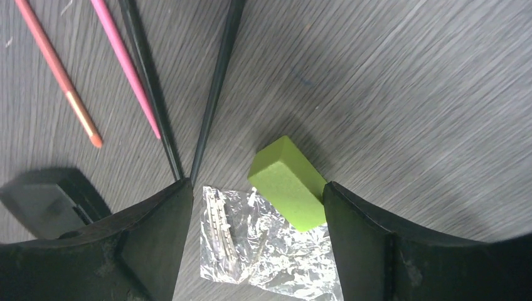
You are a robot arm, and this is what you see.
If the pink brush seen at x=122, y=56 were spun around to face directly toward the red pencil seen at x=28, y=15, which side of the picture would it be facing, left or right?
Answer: Left
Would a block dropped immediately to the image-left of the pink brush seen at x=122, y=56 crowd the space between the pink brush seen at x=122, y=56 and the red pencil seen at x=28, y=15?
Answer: Yes
